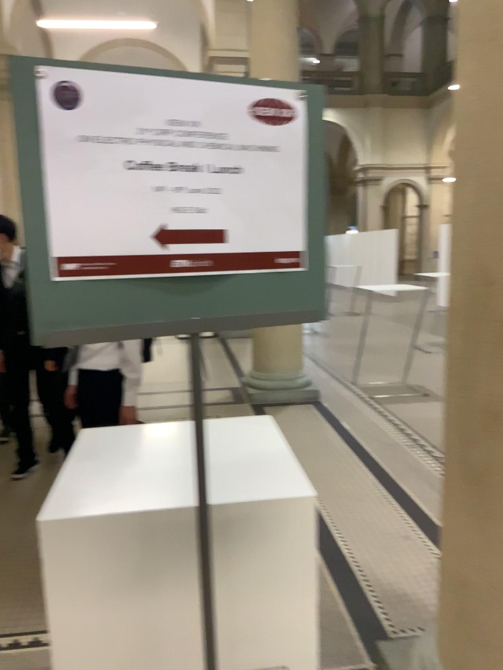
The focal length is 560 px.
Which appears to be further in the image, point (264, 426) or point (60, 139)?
point (264, 426)

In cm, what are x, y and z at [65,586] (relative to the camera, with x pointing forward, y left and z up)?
(120, 39, -55)

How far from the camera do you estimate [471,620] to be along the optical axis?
61.4 inches

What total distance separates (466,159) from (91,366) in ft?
6.74

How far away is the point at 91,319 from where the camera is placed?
2.76ft

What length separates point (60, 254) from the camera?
808 millimetres

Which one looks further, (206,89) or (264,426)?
(264,426)

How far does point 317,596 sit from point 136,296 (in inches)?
31.9

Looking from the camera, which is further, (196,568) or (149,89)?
(196,568)

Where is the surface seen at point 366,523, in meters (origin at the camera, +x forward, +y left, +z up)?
(3.09, -0.64, -1.07)

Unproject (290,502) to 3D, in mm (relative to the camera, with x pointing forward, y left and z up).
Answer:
(1232, -88, -383)

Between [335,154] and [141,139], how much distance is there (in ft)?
1.06

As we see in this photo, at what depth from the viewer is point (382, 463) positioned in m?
3.93

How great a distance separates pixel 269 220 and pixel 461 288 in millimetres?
751

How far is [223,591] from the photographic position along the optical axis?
1.26 m

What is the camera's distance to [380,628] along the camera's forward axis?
2.21 metres

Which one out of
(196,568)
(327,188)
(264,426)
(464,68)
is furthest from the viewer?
(264,426)

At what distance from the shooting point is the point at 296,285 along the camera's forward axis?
956mm

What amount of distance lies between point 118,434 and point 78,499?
0.41 metres

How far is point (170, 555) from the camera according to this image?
3.99 ft

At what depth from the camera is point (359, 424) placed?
4.83m

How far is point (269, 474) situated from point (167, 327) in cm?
64

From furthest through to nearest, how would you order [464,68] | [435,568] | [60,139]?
1. [435,568]
2. [464,68]
3. [60,139]
